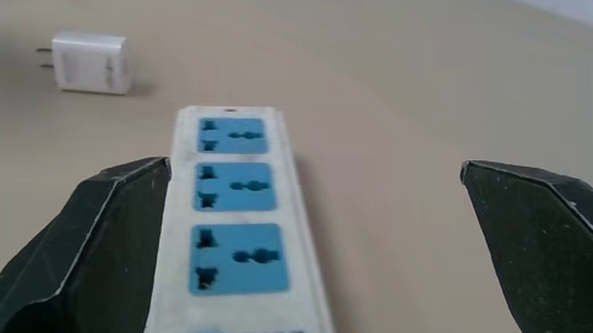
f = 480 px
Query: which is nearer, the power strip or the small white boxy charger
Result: The power strip.
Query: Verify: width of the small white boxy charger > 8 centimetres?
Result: No.
